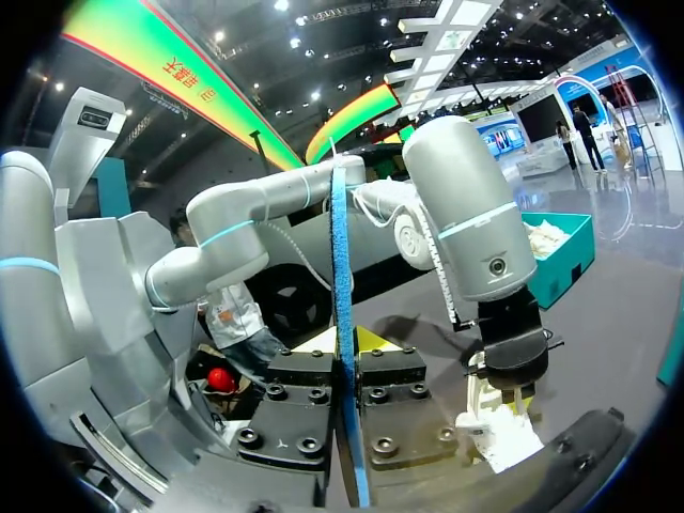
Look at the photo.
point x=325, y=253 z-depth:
8.9 ft
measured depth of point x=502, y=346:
0.6 ft
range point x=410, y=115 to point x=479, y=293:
24.1 ft
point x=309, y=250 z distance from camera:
8.8 ft
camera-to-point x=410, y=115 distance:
19.5 ft
